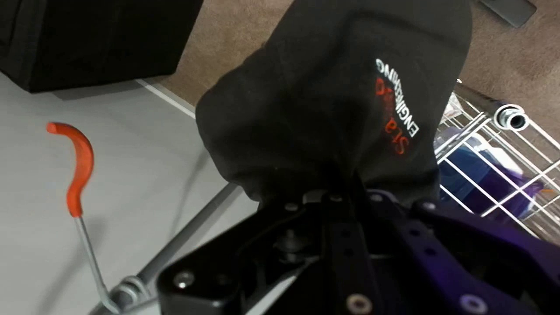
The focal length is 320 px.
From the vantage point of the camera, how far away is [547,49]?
1129 mm

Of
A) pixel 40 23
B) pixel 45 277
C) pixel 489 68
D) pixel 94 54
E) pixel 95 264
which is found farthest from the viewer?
pixel 489 68

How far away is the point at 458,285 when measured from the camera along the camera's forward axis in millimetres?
74

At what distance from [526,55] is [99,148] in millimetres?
1502

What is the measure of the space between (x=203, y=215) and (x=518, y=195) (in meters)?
0.630

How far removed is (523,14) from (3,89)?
67.19 inches

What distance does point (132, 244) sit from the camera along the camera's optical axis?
0.806 m

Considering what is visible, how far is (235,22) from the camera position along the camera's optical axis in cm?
134.0

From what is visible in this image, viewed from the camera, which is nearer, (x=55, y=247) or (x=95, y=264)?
(x=95, y=264)

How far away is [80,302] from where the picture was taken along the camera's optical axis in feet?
2.112

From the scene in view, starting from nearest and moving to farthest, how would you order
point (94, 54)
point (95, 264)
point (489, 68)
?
point (95, 264), point (94, 54), point (489, 68)

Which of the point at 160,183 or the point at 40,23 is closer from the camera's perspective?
the point at 40,23

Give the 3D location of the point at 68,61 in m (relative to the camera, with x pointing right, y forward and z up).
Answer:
(-0.603, 0.904, 0.272)

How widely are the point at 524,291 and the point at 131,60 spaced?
1.266 meters

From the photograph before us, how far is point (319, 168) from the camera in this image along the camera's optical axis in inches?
5.88

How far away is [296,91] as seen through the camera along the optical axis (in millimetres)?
158

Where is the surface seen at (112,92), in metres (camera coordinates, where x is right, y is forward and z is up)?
(-0.686, 1.297, 0.263)

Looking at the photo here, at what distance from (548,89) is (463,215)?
141.3cm

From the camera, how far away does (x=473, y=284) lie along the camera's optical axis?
0.246 ft

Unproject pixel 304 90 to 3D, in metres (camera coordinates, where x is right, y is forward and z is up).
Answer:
(0.011, 0.158, 0.033)

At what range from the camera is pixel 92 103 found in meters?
1.183

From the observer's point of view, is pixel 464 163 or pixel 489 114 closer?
pixel 489 114

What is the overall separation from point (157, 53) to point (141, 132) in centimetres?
31.9
